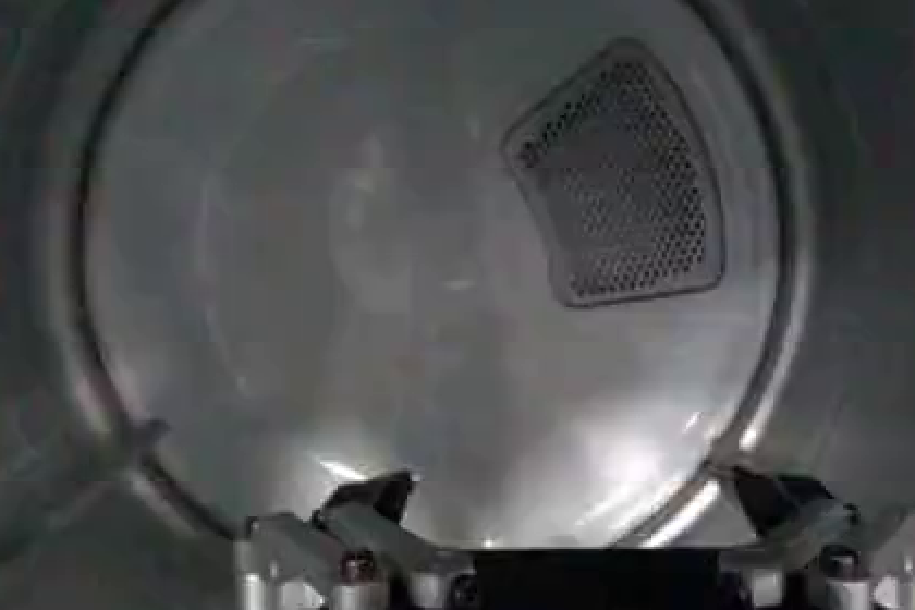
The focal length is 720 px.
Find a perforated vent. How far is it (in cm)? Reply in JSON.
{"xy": [621, 179], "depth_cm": 58.4}
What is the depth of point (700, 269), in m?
0.591
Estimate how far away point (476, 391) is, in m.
0.606
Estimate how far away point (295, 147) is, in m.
0.577
